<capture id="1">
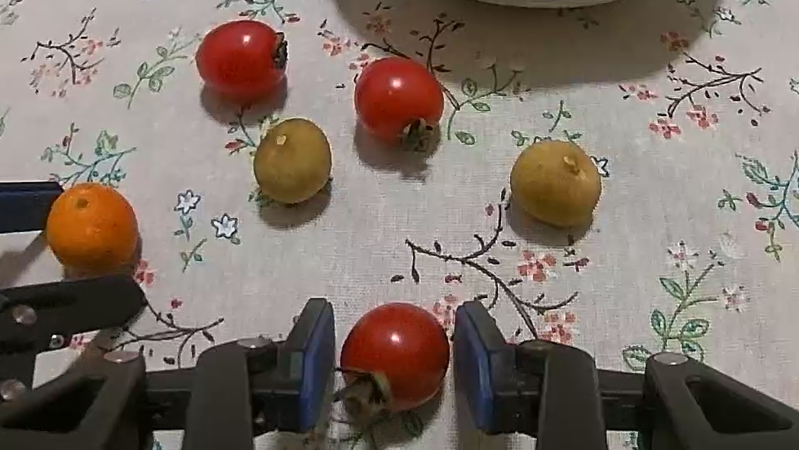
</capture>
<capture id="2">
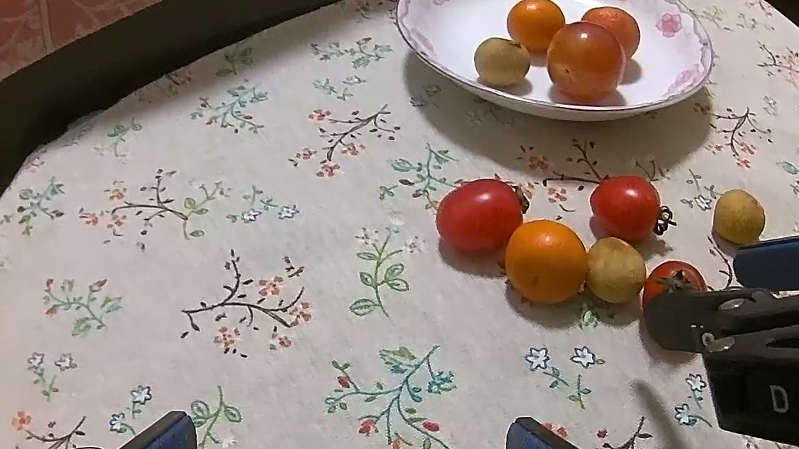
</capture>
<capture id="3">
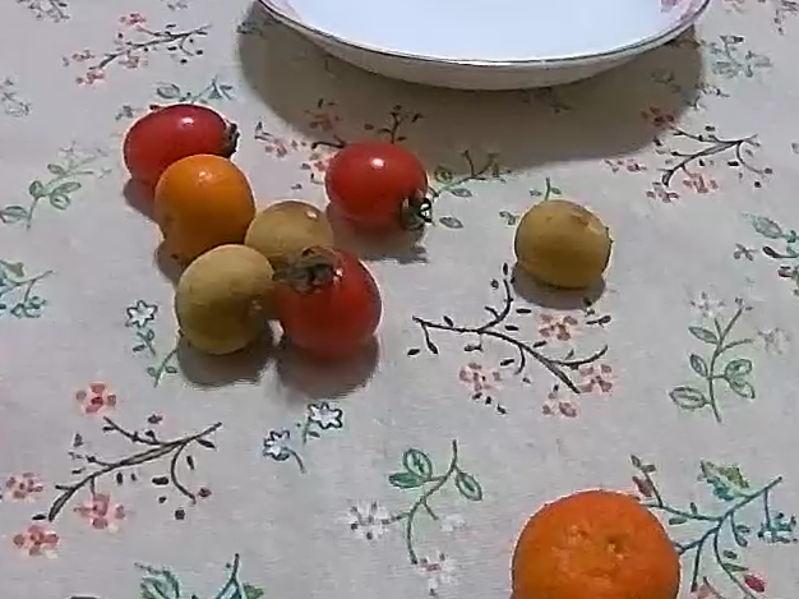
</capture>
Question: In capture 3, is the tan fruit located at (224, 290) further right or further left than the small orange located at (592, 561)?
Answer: left

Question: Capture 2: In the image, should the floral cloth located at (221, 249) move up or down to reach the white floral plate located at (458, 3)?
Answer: up

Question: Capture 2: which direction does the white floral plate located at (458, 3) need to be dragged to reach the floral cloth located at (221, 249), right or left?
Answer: left

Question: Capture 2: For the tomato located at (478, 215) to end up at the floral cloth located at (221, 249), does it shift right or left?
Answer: left

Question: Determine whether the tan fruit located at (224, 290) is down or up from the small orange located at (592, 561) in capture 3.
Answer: up

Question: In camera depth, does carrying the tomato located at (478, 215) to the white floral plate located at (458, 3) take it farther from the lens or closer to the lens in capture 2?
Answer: farther

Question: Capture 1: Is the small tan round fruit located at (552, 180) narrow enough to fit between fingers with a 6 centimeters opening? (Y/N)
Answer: Y

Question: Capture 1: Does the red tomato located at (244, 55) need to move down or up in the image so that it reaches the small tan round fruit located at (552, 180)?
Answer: down

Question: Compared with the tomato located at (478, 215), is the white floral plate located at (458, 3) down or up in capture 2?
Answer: up

